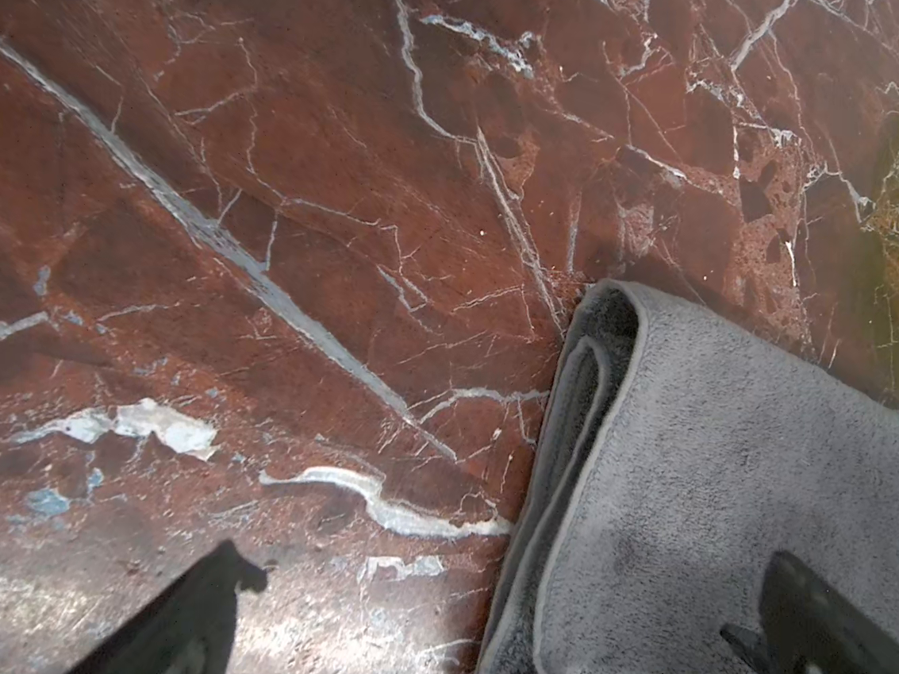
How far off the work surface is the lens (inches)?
The camera is at 8.4 inches.

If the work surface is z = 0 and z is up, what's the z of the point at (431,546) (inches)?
It's 0.0 inches up.

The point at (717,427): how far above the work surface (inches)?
Its height is 1.1 inches.

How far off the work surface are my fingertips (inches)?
The tips are 5.1 inches up.

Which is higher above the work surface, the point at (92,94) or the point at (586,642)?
The point at (586,642) is higher.

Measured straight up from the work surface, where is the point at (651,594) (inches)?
Its height is 0.9 inches.

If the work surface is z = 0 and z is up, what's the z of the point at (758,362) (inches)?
Its height is 1.2 inches.

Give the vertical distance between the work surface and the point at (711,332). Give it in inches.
Its height is 1.2 inches.

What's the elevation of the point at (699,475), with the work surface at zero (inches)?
It's 1.1 inches up.

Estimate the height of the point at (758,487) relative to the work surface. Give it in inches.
Its height is 1.1 inches.

